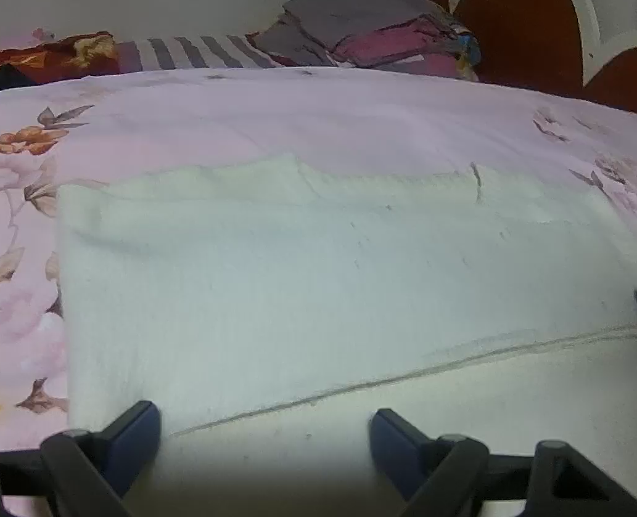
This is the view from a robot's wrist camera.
Q: depth from camera for the white garment at [340, 308]
A: 20.5 cm
Q: Camera-to-pixel [345, 276] range?
A: 22.3 cm
Q: Camera distance of pixel [13, 378]?
A: 14.5 cm
Q: I'd like the distance from the camera to the headboard at [525, 24].
A: 132.5 cm
Q: How far from the camera would you say pixel [351, 363] is?
A: 18.2 cm
Q: When you look at this picture and think about how far things are from the camera, which would you say is nearer, pixel [106, 156] or pixel [26, 11]?
A: pixel [106, 156]
